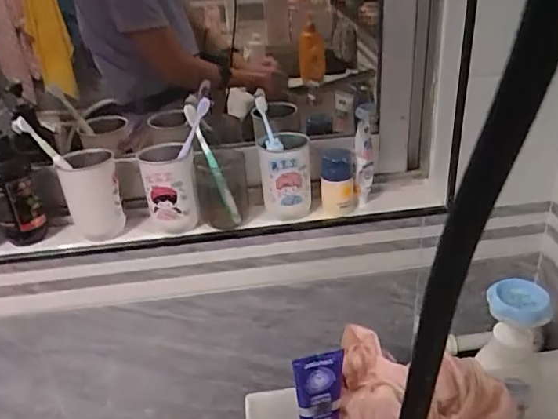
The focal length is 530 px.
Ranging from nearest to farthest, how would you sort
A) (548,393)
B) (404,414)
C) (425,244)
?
(404,414), (548,393), (425,244)

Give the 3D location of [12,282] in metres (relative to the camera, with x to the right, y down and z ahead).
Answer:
(-0.385, 0.105, 0.791)

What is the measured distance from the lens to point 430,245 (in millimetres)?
874

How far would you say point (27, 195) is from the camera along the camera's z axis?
766mm

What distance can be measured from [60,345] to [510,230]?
76.5 cm

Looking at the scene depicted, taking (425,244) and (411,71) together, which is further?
(425,244)

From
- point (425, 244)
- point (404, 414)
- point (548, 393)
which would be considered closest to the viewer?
point (404, 414)

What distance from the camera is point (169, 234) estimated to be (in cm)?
79.0

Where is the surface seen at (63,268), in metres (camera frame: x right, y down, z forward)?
(-0.316, 0.087, 0.798)

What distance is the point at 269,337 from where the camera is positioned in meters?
0.90

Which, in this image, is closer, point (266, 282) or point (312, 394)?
point (312, 394)

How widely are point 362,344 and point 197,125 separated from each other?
0.39 meters

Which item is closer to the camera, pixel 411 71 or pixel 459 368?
pixel 459 368

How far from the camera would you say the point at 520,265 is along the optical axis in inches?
37.11

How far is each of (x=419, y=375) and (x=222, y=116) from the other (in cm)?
94.6

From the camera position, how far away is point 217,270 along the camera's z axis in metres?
0.83

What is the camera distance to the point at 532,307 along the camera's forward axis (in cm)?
59.4

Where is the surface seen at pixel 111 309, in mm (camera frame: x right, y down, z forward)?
(-257, 154, 830)

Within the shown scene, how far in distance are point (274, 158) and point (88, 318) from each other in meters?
0.38

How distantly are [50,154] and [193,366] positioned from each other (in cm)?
42.2

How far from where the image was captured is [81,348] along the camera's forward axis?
85.7 cm

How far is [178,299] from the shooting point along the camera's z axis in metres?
0.83

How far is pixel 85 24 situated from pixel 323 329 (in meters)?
1.06
